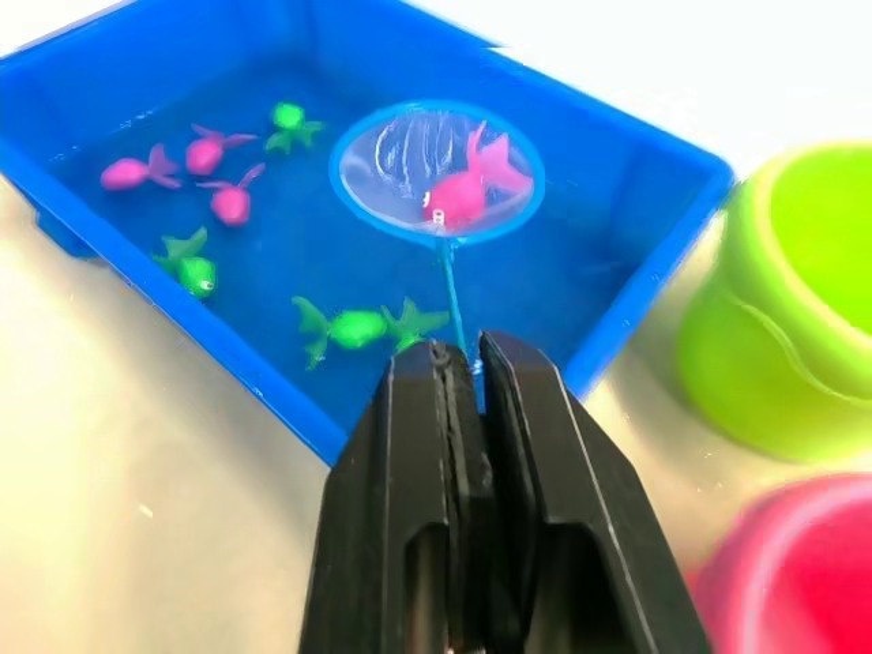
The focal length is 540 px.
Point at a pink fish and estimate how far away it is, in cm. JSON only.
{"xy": [126, 173], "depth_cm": 26.4}
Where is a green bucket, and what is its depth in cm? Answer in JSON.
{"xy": [777, 327], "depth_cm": 16.9}
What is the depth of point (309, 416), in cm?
16.0
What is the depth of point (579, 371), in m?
0.178
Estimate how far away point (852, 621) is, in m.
0.172
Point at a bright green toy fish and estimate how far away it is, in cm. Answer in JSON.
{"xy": [352, 330], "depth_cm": 22.4}
